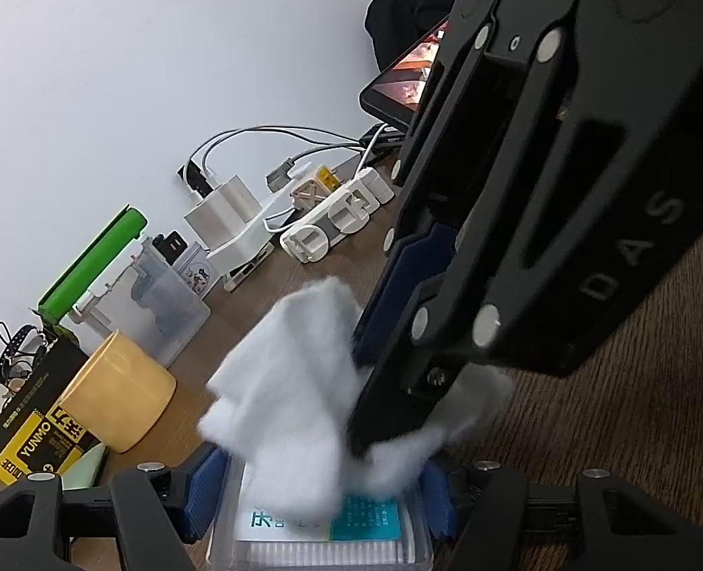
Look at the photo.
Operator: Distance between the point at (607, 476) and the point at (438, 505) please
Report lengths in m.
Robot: 0.039 metres
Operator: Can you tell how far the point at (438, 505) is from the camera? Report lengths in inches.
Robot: 4.1 inches
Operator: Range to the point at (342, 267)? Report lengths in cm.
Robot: 38.2 centimetres
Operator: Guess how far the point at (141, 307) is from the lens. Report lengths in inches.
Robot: 20.5 inches
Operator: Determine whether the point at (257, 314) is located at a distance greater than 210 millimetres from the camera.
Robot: Yes
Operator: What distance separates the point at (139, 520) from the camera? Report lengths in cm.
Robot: 7.2 centimetres
